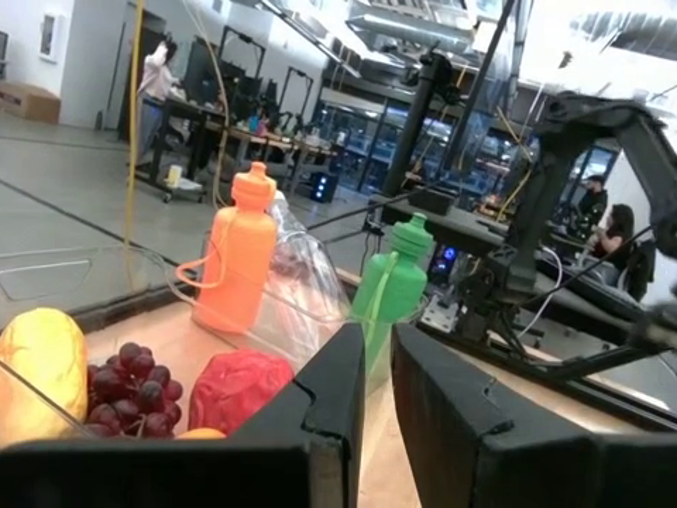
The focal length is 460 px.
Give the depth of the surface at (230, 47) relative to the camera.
16.5 feet

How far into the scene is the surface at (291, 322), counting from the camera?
1.6 feet

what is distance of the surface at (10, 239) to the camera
8.4 feet

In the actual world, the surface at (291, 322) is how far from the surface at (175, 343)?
0.4 feet

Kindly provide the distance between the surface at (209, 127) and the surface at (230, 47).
3.9 feet

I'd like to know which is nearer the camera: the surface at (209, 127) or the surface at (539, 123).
The surface at (539, 123)

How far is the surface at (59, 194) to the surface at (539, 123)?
12.4 feet

